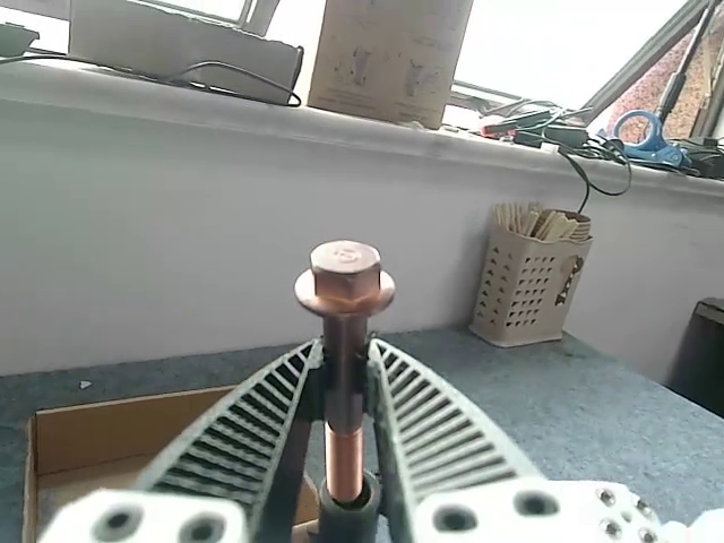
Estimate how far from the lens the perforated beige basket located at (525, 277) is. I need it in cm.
Looks like 65.9 cm.
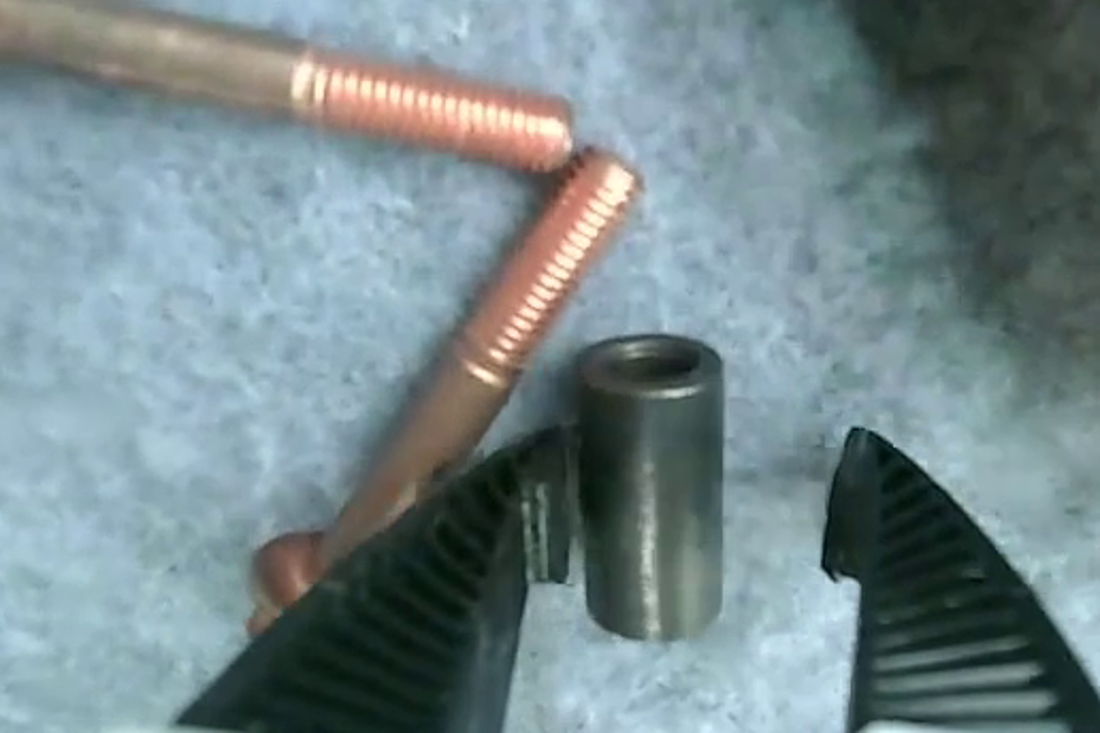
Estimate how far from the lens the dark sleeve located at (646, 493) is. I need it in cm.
Looks like 10.7 cm.
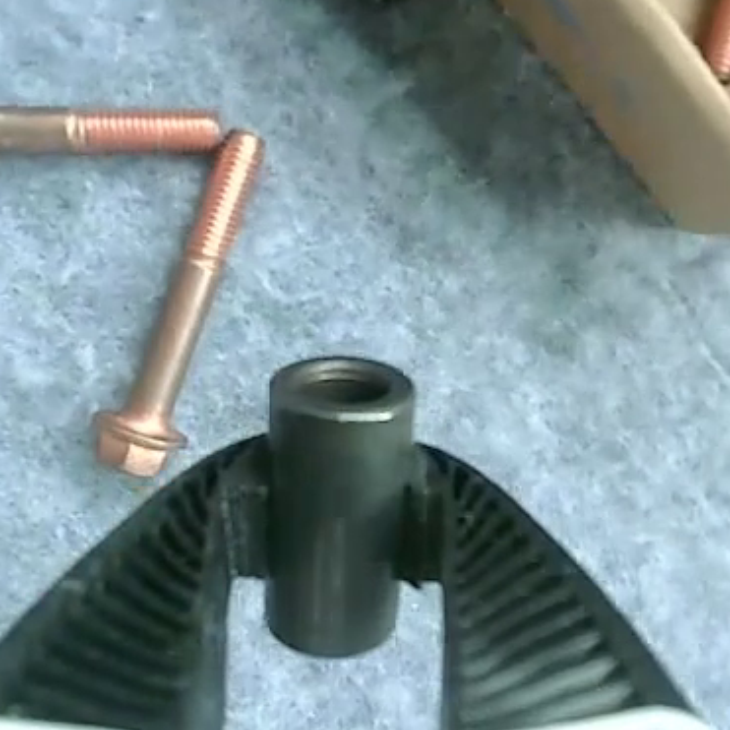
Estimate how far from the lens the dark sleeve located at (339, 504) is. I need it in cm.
Looks like 10.4 cm.
